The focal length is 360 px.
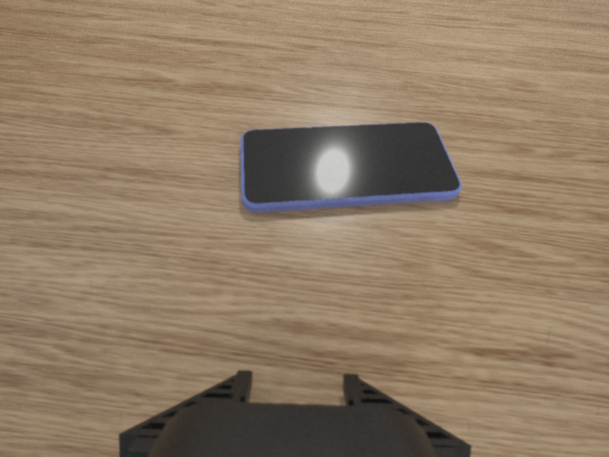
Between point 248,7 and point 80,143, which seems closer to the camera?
point 80,143

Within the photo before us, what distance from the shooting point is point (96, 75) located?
11.47 inches

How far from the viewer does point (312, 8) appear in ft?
1.195

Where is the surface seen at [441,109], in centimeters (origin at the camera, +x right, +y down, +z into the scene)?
(10.9, -9.5, 28.5)

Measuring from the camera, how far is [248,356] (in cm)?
17.6

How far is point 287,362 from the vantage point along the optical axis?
17.5 cm

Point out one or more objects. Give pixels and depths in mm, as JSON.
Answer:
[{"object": "phone", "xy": [344, 167], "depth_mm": 236}]

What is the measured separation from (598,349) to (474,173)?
12.4 cm

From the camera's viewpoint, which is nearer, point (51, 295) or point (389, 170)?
point (51, 295)

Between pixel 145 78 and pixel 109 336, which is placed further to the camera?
pixel 145 78

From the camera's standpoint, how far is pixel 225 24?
34.2cm

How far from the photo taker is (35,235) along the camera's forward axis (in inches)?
8.20

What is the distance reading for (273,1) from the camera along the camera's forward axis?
370mm

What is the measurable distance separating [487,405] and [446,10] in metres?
0.378

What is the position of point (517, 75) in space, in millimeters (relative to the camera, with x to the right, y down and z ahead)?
(187, -134, 315)

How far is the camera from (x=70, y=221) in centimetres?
21.5

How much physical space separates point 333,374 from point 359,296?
43mm

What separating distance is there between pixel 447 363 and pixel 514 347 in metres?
0.038
